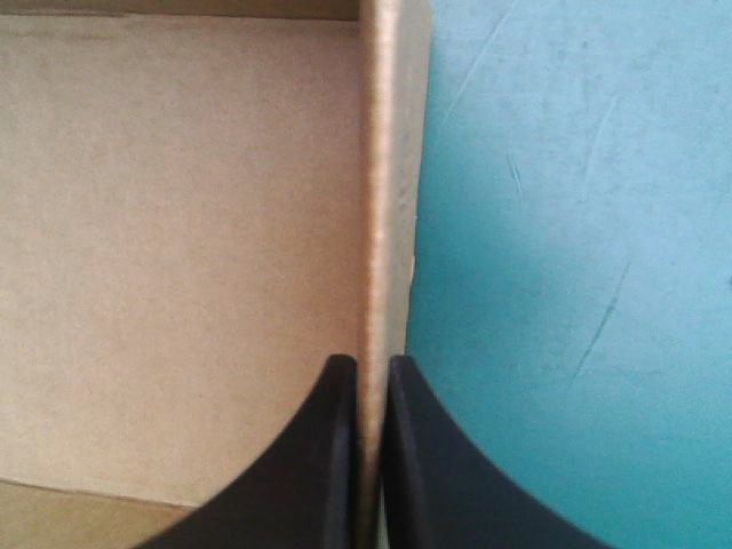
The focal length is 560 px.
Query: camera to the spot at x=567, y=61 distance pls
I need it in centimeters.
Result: 17.6 cm
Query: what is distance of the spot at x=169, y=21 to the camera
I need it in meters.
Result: 0.182 m
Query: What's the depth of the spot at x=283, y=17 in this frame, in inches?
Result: 7.0 in
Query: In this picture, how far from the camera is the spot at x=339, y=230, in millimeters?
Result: 188 mm
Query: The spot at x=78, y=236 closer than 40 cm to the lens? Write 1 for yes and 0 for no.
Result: 1
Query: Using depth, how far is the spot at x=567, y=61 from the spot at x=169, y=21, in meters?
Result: 0.126 m
